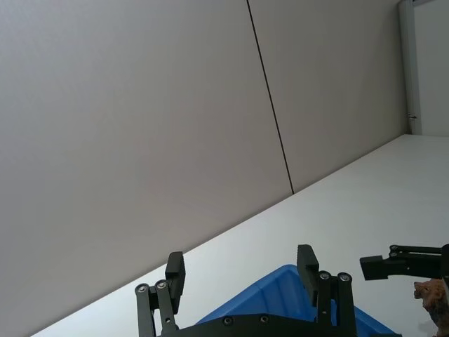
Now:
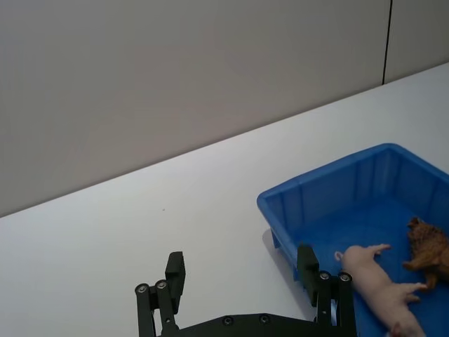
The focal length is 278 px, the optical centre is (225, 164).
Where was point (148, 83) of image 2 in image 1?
[61, 230]
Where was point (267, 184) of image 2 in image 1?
[190, 322]
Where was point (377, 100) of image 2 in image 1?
[290, 210]
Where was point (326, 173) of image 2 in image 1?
[232, 309]
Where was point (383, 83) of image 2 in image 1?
[293, 192]
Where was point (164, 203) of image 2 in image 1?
out of view
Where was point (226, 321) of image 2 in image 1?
on the gripper
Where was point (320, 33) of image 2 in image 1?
[226, 162]
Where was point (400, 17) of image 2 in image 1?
[289, 141]
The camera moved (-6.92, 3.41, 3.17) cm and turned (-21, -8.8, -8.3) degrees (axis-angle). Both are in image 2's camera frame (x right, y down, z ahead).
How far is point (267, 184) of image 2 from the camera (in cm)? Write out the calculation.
In image 1: (190, 322)
Lens distortion: small
Without the rotation = (190, 322) rotated by (21, 8.8, 8.3) degrees = (222, 203)
Parallax in x = 222 - 267 = -45 px
Pixels from centre = 222 - 225 = -3 px
Depth = (focal length * move right - pixels from centre * move ahead) / parallax = (278 * (-6.92) - (-3) * 3.17) / (-45) = (-1923.76 - (-9.51)) / (-45) = -1914.25 / (-45) = 42.5 cm
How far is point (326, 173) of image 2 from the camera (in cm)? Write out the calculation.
In image 1: (232, 309)
Lens distortion: small
Without the rotation = (232, 309) rotated by (21, 8.8, 8.3) degrees = (260, 199)
Parallax in x = 260 - 326 = -66 px
Pixels from centre = 260 - 225 = 35 px
Depth = (focal length * move right - pixels from centre * move ahead) / parallax = (278 * (-6.92) - 35 * 3.17) / (-66) = (-1923.76 - 110.95) / (-66) = -2034.71 / (-66) = 30.8 cm
